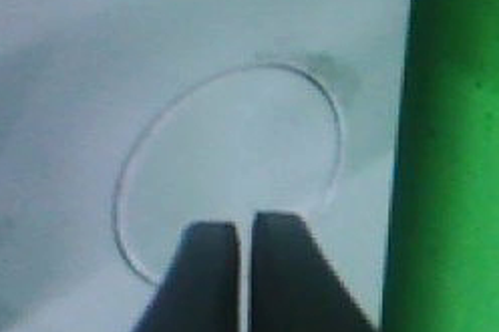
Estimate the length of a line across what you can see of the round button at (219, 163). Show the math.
Physical size ≈ 3.3 cm
Edges: (113, 214), (331, 110)
Size in the image = √((331 − 113)² + (214 − 110)²) = 242 px
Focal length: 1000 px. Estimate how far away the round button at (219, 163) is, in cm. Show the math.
Distance = focal length × physical size ÷ size in the image = 1000 × 3.3 ÷ 242 = 13.6 cm
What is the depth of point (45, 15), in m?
0.113
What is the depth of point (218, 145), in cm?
13.2
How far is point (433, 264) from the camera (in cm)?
17.6
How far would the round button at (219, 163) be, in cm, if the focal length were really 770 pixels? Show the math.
Distance = focal length × physical size ÷ size in the image = 770 × 3.3 ÷ 242 = 10.5 cm
